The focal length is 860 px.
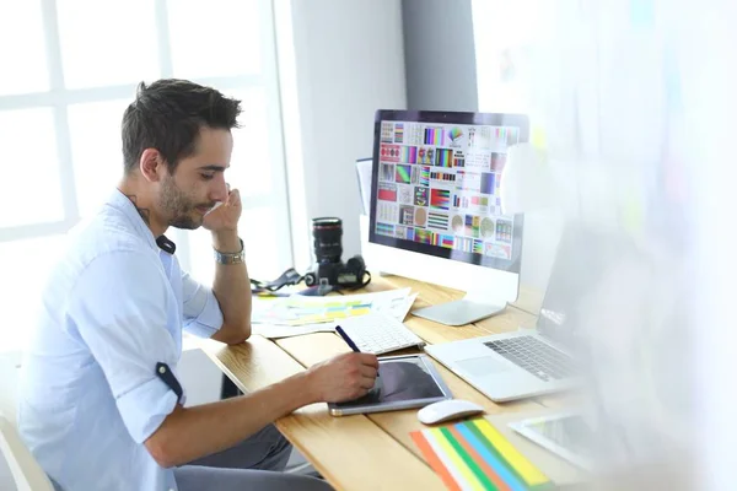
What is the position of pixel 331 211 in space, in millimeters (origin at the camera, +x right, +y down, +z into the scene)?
(-118, -106, 2699)

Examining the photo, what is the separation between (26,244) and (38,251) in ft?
0.13

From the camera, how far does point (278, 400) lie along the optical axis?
4.49ft

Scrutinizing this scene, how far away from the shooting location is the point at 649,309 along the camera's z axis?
29 cm

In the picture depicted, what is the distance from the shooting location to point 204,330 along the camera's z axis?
1846 millimetres

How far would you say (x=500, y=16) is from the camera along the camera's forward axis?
40 centimetres

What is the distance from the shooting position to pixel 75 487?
1413 millimetres

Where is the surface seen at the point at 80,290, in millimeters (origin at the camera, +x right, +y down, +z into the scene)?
(-435, 68, 1292)

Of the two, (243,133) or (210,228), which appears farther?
(243,133)

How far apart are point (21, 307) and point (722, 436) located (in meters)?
2.53

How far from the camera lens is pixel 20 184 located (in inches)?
98.4

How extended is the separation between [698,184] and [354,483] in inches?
36.6

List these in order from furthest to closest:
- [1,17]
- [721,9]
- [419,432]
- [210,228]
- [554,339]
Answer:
[1,17] → [210,228] → [419,432] → [554,339] → [721,9]

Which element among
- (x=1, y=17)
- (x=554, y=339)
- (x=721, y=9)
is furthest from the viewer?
(x=1, y=17)

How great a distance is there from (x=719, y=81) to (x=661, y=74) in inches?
0.8

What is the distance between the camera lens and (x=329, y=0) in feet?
8.56

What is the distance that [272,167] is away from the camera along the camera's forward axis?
2.81 metres

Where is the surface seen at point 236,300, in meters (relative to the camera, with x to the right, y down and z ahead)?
(-0.28, 0.12, 1.83)

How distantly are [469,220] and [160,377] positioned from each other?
801mm

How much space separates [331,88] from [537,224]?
2.30m

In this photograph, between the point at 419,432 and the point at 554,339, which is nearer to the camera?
the point at 554,339

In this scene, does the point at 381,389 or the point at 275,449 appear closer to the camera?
the point at 381,389

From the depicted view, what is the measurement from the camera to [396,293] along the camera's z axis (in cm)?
207
